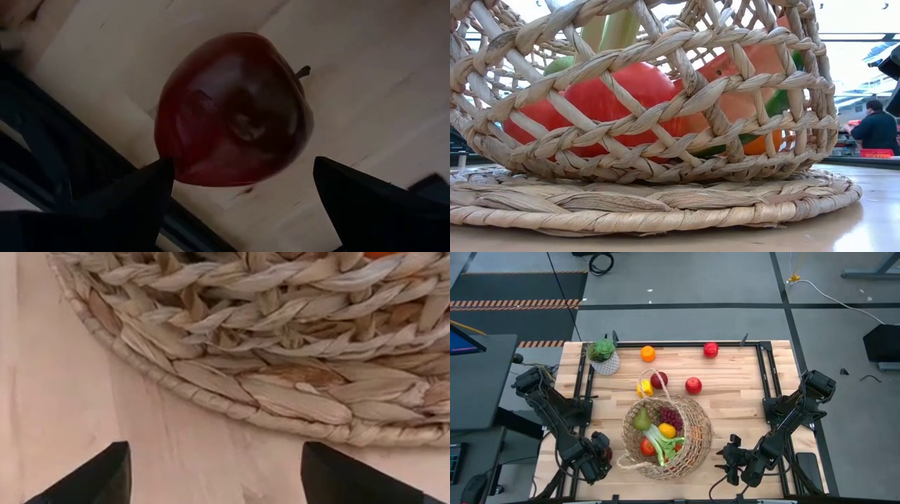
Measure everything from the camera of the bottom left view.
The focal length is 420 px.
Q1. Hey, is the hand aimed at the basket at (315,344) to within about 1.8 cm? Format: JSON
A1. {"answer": false}

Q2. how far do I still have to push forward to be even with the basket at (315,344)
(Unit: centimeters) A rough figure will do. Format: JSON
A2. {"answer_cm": 5}

